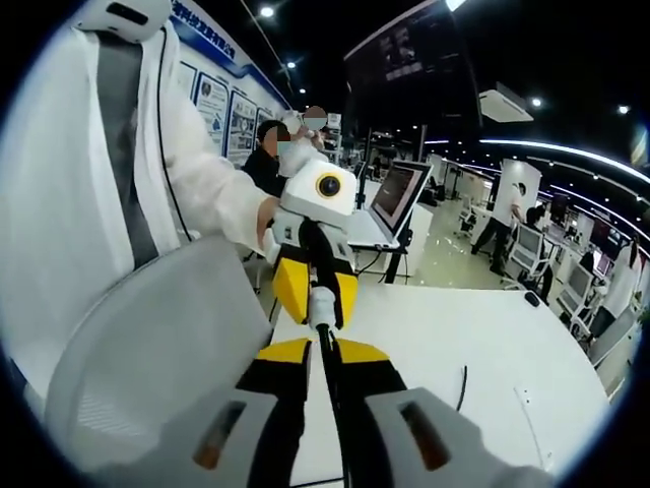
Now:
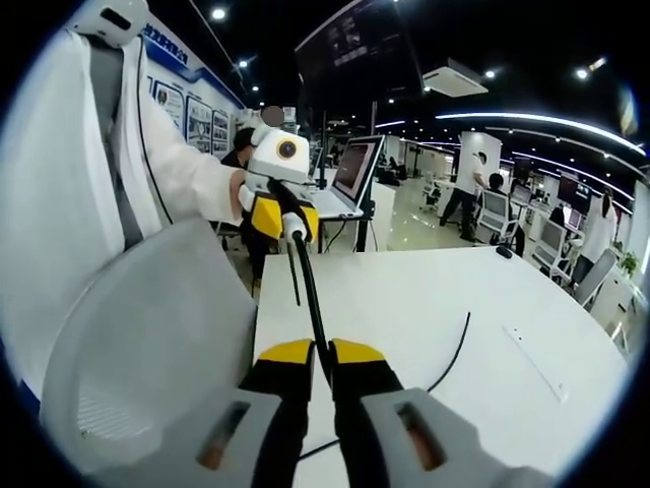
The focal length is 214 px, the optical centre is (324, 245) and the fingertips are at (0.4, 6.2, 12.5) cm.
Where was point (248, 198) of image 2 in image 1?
[272, 250]
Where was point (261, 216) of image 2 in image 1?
[282, 285]
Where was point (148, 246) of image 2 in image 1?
[163, 266]
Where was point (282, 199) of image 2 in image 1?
[314, 256]
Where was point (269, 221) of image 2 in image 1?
[291, 297]
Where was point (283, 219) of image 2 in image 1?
[310, 296]
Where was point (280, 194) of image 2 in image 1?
[313, 246]
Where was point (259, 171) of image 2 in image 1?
[292, 208]
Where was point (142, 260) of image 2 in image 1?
[157, 279]
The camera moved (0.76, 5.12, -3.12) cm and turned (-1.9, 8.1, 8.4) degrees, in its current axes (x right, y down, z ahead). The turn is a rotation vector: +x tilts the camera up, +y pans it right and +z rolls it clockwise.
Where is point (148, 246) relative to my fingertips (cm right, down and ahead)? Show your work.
Match in image 1: (163, 266)
Lens distortion: too large to triangulate
Depth by eye ≈ 21.7 cm
Right of the camera ≈ -23.8 cm
Down from the camera ≈ 0.2 cm
Offset = (right, down, depth) - fingertips = (-23.8, 0.2, 21.7) - (0.4, 6.2, 12.5) = (-24.2, -6.0, 9.2) cm
Between the fingers? no
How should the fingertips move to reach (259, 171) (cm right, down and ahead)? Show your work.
Match in image 1: (292, 208)
Lens distortion: too large to triangulate
Depth by eye ≈ 24.8 cm
Right of the camera ≈ -8.2 cm
Down from the camera ≈ -9.2 cm
Offset = (right, down, depth) - fingertips = (-8.2, -9.2, 24.8) - (0.4, 6.2, 12.5) = (-8.6, -15.4, 12.3) cm
Between the fingers? no
